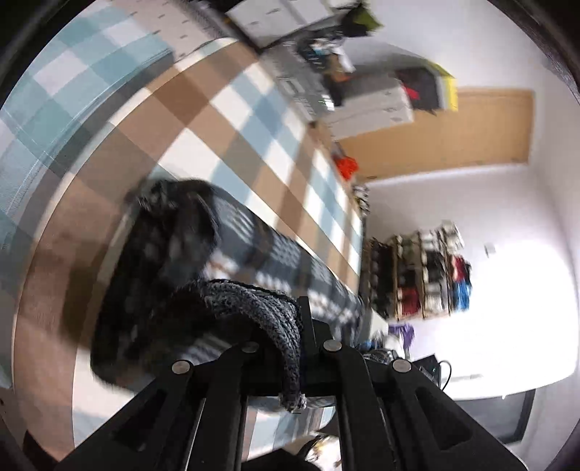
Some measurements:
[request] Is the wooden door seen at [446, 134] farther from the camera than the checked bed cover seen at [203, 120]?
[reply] yes
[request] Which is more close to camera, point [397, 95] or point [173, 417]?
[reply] point [173, 417]
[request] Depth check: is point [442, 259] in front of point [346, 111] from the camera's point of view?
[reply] no
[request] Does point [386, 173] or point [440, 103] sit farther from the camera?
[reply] point [386, 173]
